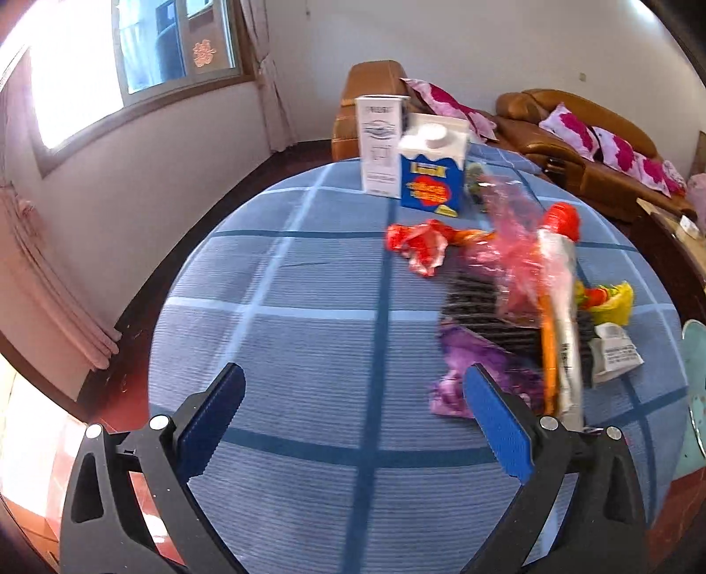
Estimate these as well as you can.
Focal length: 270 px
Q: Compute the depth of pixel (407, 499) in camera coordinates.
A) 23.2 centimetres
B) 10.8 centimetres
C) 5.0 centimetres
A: B
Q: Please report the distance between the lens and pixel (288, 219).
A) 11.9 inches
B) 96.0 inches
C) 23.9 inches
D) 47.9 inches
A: A
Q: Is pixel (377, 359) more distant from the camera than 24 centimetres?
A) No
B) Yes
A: A
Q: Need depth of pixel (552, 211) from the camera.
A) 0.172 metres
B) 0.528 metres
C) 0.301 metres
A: A
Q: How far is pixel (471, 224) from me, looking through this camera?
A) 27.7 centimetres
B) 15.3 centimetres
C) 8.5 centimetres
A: A
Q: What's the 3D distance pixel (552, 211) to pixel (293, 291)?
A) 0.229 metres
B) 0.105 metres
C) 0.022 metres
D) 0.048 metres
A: A
